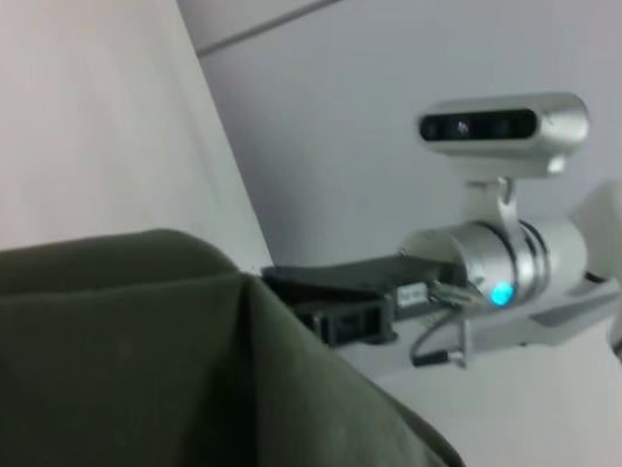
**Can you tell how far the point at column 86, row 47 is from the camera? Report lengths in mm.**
Somewhere near 497 millimetres.

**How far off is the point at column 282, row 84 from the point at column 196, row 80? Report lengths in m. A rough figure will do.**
It comes to 0.09 metres.

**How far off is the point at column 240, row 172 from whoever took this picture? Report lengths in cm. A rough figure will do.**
About 76 centimetres from the camera.

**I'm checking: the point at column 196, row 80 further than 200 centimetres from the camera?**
No

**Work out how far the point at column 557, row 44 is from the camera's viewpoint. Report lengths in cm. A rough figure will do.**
I'd estimate 67 centimetres.

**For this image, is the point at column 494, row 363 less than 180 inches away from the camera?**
Yes

